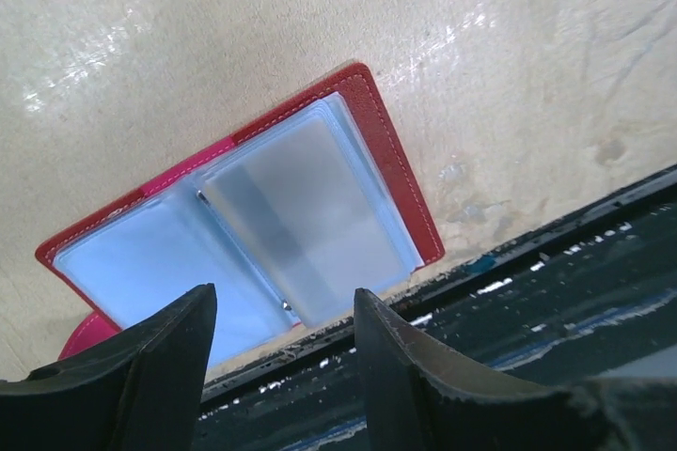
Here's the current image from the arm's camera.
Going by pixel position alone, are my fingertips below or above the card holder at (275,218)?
below
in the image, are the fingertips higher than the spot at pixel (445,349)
yes
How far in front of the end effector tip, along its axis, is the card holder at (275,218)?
1.4 in
